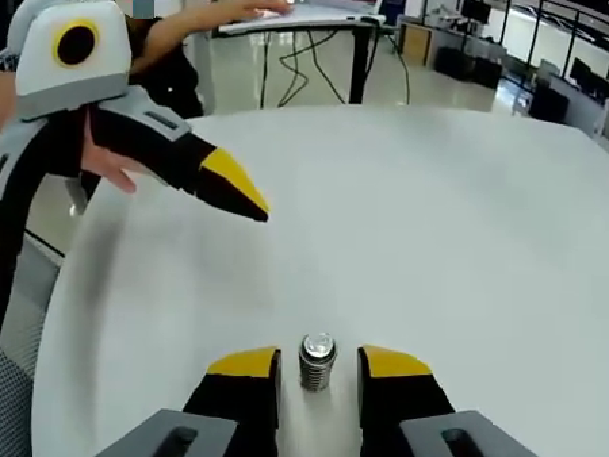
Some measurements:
By my estimate, the spring at column 318, row 379 is 12 cm from the camera.
The spot at pixel column 398, row 196 is at a depth of 26 cm.
Seen from the camera, of the spot at pixel column 462, row 187 and the spot at pixel column 80, row 141 the further one is the spot at pixel column 462, row 187.
The camera's distance to the spot at pixel column 464, row 173 comes out to 30 cm.
Of the spot at pixel column 240, row 375 and the spot at pixel column 89, row 235, the camera is farther from the spot at pixel column 89, row 235.
